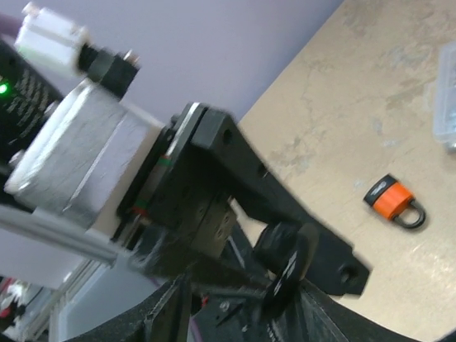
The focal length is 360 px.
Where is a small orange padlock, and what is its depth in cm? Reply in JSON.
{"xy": [390, 198], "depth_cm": 42.1}
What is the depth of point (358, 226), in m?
0.458
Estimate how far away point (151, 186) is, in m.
0.162
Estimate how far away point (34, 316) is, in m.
1.158
